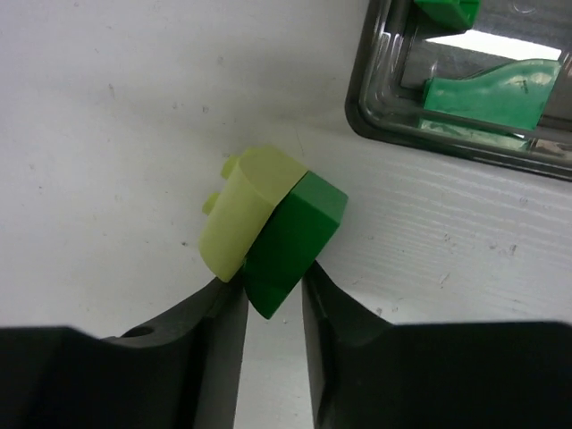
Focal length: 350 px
Query: distance camera the dark green lego at x=295, y=236
Result: 11.3 centimeters from the camera.
Query: Tell me the distance from the viewpoint to pixel x=45, y=206.
Result: The camera is 18.0 centimeters from pixel x=45, y=206.
Query: Estimate the real-world distance between the pale yellow-green lego at x=239, y=210 and pixel x=264, y=213.
Result: 0.8 centimeters or so.
Query: What distance separates the dark green lego at x=295, y=236 from pixel x=104, y=252?
Result: I'd say 11.9 centimeters.
Query: Who's closer to the camera, pixel x=104, y=252 or the pale yellow-green lego at x=239, y=210?
Result: Pretty sure it's the pale yellow-green lego at x=239, y=210.
Query: depth from camera for pixel x=309, y=246
Result: 11.3 centimeters or so.
Query: Would you say pixel x=215, y=39 or pixel x=264, y=213 is farther from the camera?
Result: Pixel x=215, y=39 is farther.
